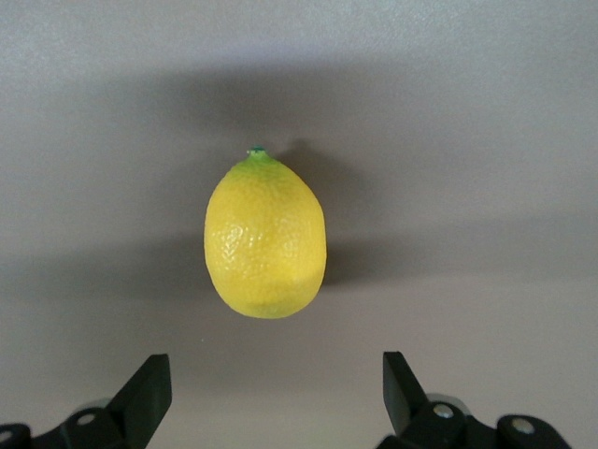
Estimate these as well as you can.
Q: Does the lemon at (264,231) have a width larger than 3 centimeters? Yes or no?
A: Yes
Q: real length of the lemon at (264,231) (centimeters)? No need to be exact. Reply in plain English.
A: Measured along its longest side, the lemon at (264,231) is about 8 centimeters.
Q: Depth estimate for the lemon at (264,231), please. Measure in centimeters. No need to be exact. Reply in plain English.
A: The estimated depth of the lemon at (264,231) from the camera is 16 centimeters.
